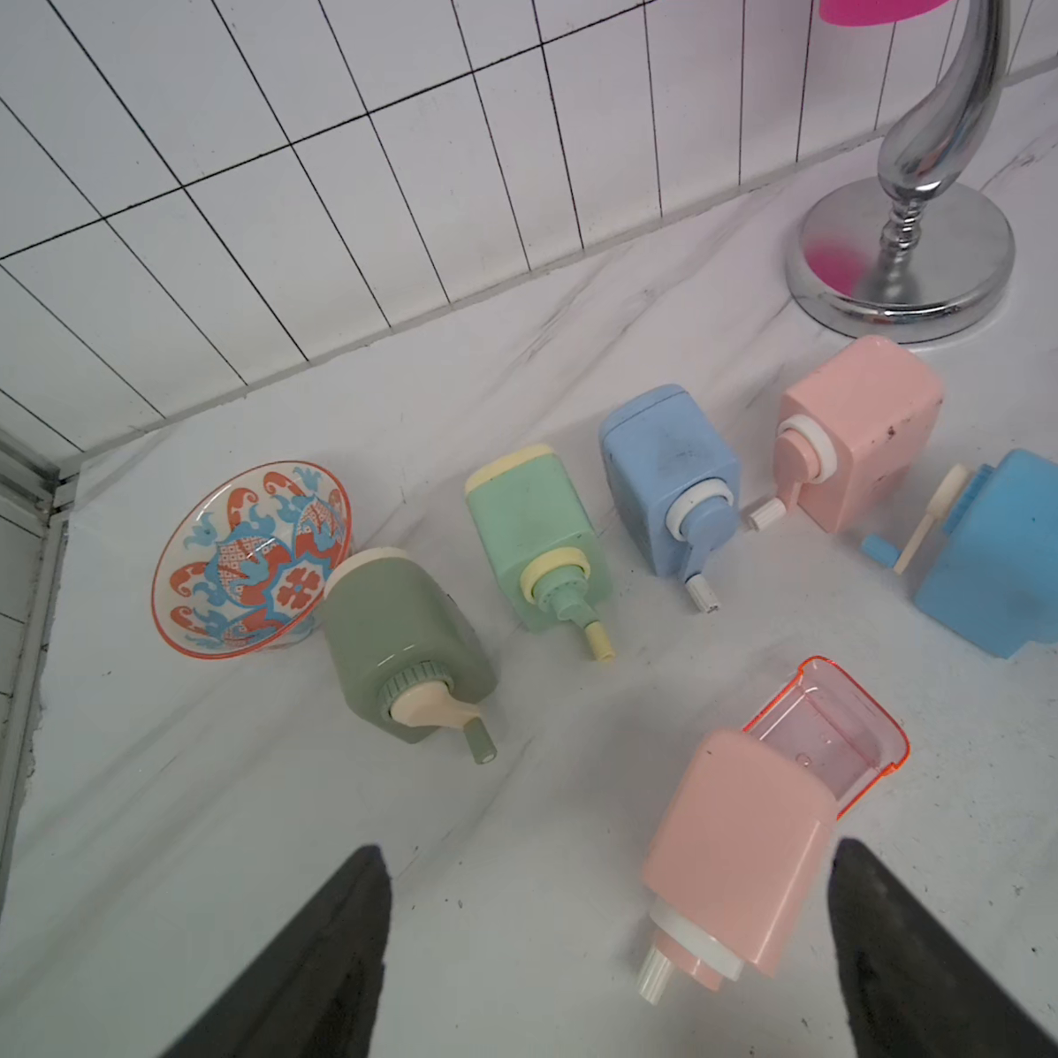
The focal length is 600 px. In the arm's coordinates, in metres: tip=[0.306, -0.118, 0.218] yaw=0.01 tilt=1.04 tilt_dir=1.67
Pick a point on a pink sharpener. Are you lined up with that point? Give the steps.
Pink sharpener: at (734, 860)
Going straight down, the gripper lands at: (642, 900)
Offset right in the image ≈ 0.031 m
Offset up in the image ≈ 0.011 m
Image right, in the arm's axes = (cos(yaw), sin(yaw)) = (cos(0.01), sin(0.01)) = (1.000, 0.010)
Image up, in the arm's axes = (-sin(yaw), cos(yaw)) = (-0.010, 1.000)
Move = offset right × image right + offset up × image up = 0.031 × (1.000, 0.010) + 0.011 × (-0.010, 1.000) = (0.031, 0.011) m
Target = tip + move = (0.306, -0.118) + (0.031, 0.011) = (0.337, -0.107) m
Distance to move = √(0.031² + 0.011²) = 0.033 m
Lined up (within 0.02 m)? 0.033 ≥ 0.02, so no
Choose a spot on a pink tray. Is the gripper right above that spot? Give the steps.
Pink tray: at (831, 732)
Going straight down, the gripper lands at: (642, 900)
Offset right in the image ≈ 0.090 m
Offset up in the image ≈ 0.068 m
Image right, in the arm's axes = (cos(yaw), sin(yaw)) = (cos(0.01), sin(0.01)) = (1.000, 0.010)
Image up, in the arm's axes = (-sin(yaw), cos(yaw)) = (-0.010, 1.000)
Move = offset right × image right + offset up × image up = 0.090 × (1.000, 0.010) + 0.068 × (-0.010, 1.000) = (0.089, 0.069) m
Target = tip + move = (0.306, -0.118) + (0.089, 0.069) = (0.395, -0.049) m
Distance to move = √(0.089² + 0.069²) = 0.113 m
Lined up (within 0.02 m)? 0.113 ≥ 0.02, so no
